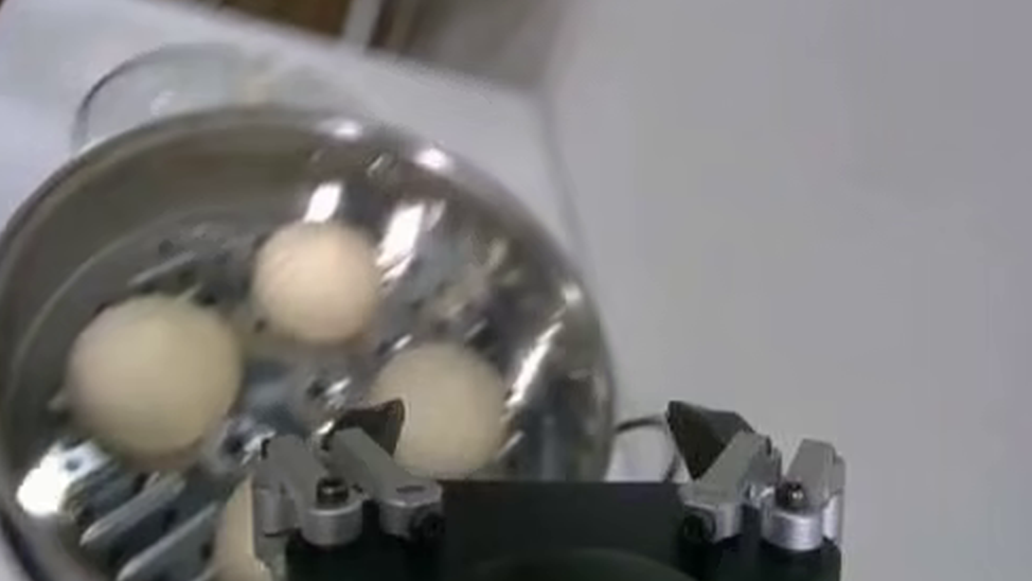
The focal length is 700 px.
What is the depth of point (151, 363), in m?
0.32
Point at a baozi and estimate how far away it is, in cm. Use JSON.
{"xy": [155, 374], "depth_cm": 31.8}
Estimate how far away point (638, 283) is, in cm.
68.4
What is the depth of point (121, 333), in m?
0.32
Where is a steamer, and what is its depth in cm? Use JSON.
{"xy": [24, 295], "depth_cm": 32.1}
